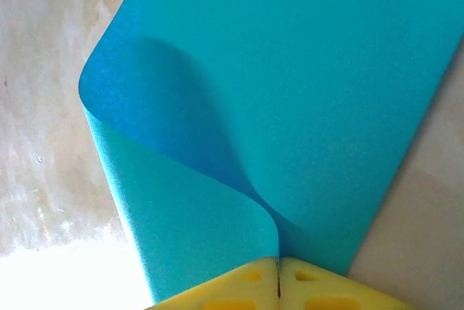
In the photo, the teal-blue paper located at (347, 54) is found to the right of the gripper.
The forward distance from the fingertips along the tool axis to the teal-blue paper located at (347, 54) is 0.007 metres.
The up/down move of the end effector in its own frame that lines it up with the teal-blue paper located at (347, 54) is 0.056 metres up.
